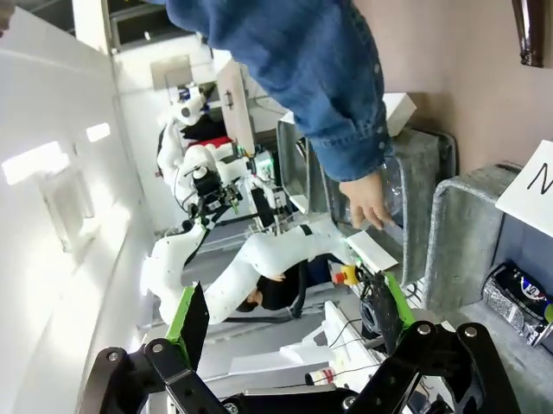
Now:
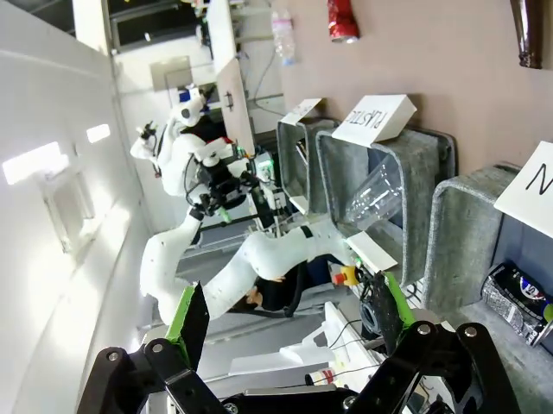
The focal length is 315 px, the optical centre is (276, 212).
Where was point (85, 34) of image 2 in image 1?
[85, 34]
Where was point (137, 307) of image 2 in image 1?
[138, 307]
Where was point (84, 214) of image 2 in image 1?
[84, 213]
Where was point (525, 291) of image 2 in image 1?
[526, 291]
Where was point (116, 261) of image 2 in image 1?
[116, 261]
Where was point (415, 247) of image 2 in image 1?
[415, 246]
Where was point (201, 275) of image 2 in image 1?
[202, 275]
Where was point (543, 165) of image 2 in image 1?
[545, 164]
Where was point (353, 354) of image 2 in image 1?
[354, 354]
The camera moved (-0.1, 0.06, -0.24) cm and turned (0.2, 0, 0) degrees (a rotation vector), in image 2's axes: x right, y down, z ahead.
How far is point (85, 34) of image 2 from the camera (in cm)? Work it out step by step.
Same point in image 1: (85, 34)
Lens distortion: too large to triangulate
Depth ~ 389.9 cm
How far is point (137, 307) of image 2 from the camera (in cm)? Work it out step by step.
Same point in image 1: (138, 307)
Lens distortion: too large to triangulate
Depth ~ 386.6 cm
